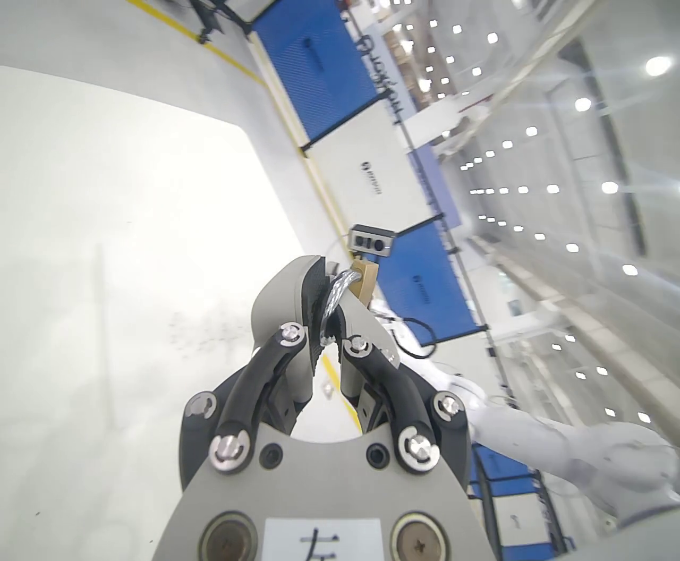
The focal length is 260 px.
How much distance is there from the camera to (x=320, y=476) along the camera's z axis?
5.6cm

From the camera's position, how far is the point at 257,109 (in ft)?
7.521

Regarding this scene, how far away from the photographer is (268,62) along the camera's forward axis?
2.673 metres

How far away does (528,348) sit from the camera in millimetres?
5796

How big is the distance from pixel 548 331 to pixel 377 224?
536.3 cm

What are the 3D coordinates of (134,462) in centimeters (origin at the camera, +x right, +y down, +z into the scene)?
(-19.4, 18.0, 23.5)

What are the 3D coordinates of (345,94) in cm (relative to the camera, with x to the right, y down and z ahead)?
(15.6, -193.2, 258.0)

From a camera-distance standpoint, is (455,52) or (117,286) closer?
(117,286)

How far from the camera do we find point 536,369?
5334 millimetres

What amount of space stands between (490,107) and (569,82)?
177.2 cm

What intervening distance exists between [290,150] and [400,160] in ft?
3.796

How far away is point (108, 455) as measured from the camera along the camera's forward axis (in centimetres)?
22.0

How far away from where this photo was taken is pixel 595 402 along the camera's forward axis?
472.1 centimetres

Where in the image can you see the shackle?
[334,299]

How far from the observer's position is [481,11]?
551.5 cm

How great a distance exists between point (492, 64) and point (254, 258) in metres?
8.744

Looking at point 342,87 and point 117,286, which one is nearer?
point 117,286
